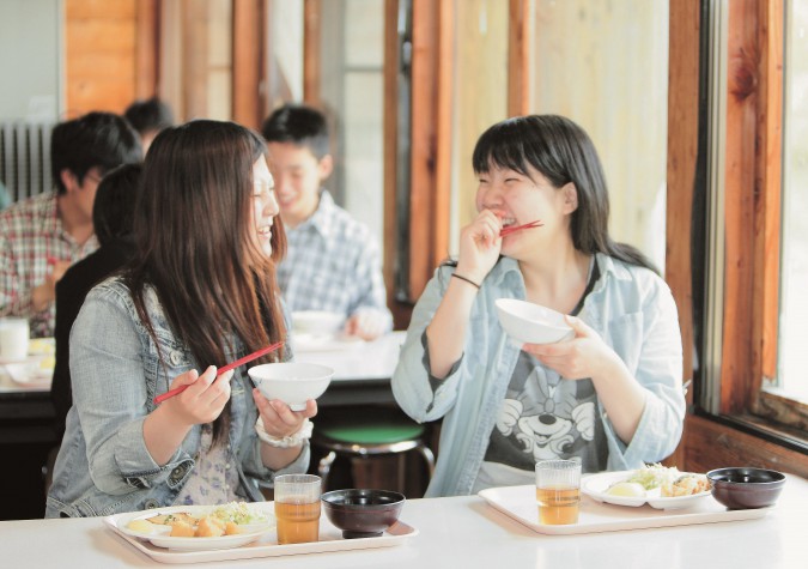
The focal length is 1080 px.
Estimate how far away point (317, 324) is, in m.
3.490
